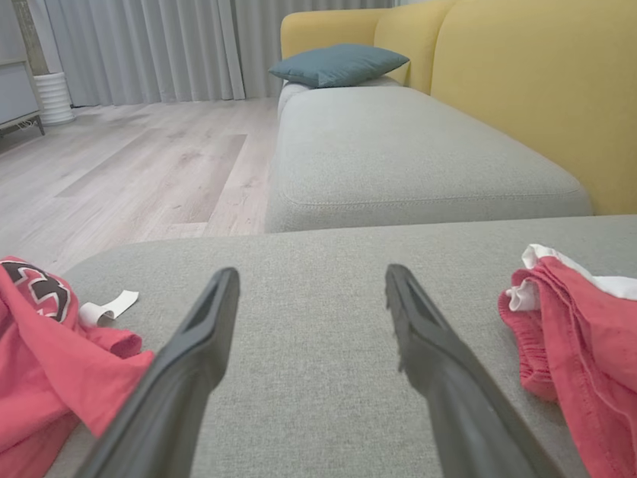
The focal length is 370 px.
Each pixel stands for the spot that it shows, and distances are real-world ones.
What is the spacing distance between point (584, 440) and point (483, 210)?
0.483 metres

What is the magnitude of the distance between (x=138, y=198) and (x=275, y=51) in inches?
99.78

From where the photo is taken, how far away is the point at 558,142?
771 millimetres

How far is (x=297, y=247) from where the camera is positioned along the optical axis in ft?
1.353

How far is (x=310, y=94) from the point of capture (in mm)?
1406

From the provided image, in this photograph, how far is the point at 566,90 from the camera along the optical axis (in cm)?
74.8

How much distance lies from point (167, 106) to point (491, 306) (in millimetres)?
3636

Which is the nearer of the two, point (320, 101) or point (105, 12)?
point (320, 101)

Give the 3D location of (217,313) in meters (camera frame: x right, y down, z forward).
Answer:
(-0.023, 0.017, 0.085)

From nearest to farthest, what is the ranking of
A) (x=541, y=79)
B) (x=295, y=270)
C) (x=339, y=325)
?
(x=339, y=325), (x=295, y=270), (x=541, y=79)

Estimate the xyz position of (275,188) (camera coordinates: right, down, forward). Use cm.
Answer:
(-8.1, -9.6, 70.5)

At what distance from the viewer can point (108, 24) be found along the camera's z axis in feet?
10.626

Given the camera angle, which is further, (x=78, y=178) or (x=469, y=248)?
(x=78, y=178)

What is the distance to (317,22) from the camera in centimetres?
260.0

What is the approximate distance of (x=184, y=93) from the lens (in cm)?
354.0

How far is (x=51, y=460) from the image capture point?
8.03 inches

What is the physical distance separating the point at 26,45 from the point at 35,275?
3.409 metres

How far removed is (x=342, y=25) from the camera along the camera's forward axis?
2583 millimetres

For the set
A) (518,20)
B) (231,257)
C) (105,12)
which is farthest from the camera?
(105,12)

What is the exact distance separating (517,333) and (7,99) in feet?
9.957

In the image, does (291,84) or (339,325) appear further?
(291,84)

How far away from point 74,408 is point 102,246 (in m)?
1.120

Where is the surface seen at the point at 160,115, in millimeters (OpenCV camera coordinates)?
(-1302, -1023, 3043)
